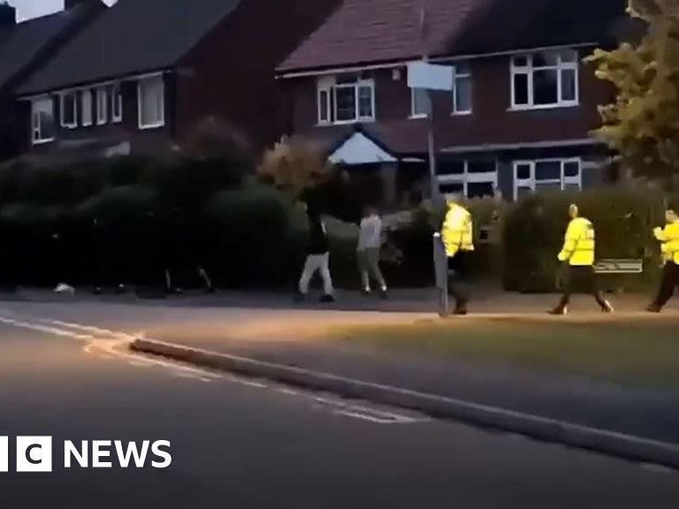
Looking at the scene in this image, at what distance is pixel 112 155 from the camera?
130 feet

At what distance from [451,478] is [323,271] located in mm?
19241

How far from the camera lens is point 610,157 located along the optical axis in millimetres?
43389

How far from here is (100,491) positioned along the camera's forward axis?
10448 millimetres

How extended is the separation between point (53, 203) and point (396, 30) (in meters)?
14.5

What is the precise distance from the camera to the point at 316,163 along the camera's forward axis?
41.7m

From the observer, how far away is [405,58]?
47888 mm

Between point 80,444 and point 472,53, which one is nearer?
point 80,444

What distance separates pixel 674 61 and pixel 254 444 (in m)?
23.1

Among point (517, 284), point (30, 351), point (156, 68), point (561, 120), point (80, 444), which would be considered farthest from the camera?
point (156, 68)

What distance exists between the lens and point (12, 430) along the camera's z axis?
1301cm

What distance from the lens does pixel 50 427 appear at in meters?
13.2

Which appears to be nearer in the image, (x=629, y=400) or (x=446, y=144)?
(x=629, y=400)

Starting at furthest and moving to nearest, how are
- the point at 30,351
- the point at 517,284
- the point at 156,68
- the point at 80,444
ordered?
the point at 156,68, the point at 517,284, the point at 30,351, the point at 80,444

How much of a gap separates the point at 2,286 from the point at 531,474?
25.7m

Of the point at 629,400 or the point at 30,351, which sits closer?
the point at 629,400

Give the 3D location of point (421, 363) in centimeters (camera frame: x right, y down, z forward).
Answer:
(86, 115, 1832)

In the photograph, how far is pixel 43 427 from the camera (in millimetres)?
13247

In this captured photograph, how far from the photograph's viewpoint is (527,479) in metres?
11.4

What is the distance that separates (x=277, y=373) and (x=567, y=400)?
3.82m

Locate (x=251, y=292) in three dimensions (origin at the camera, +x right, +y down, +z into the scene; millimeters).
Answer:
(-1744, 762, 34399)

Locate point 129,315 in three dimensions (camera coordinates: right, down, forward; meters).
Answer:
(-3.29, 0.96, 27.21)

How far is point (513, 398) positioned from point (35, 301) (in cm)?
1870
